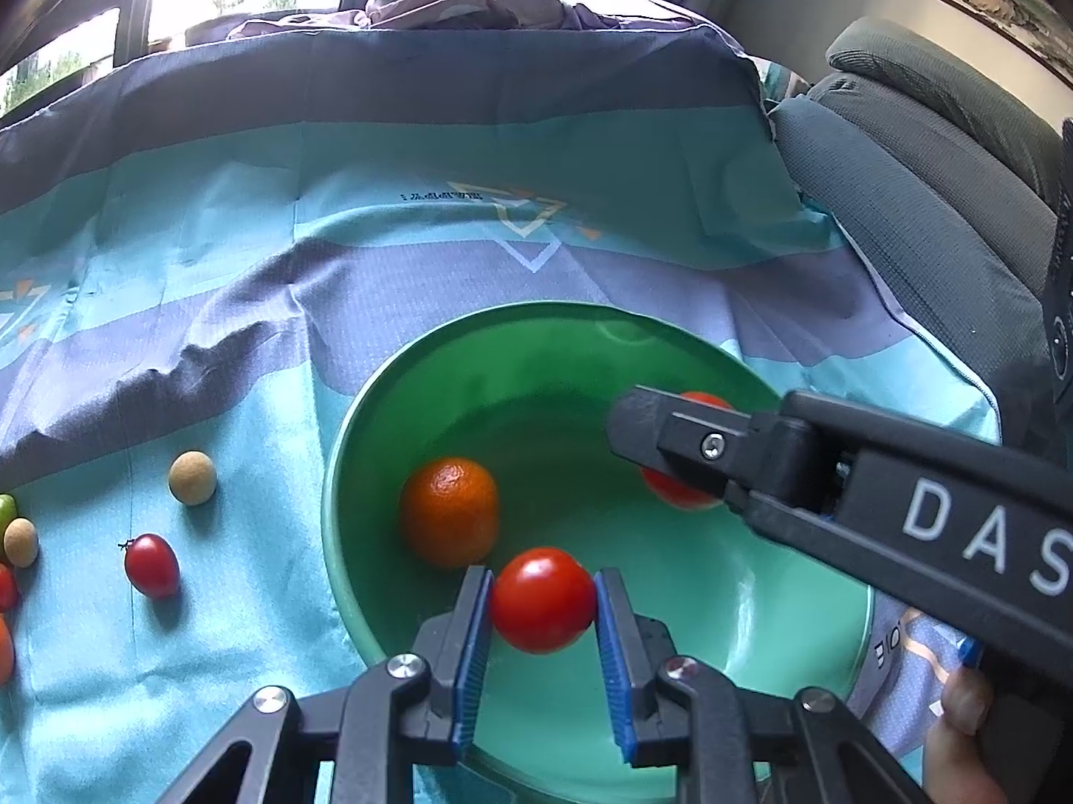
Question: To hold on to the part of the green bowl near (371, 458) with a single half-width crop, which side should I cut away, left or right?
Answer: right

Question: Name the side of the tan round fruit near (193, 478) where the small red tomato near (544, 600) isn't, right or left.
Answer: left

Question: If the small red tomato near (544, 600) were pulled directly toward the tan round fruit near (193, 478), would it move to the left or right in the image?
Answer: left

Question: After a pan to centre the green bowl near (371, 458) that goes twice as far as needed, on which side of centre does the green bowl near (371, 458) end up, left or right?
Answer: right

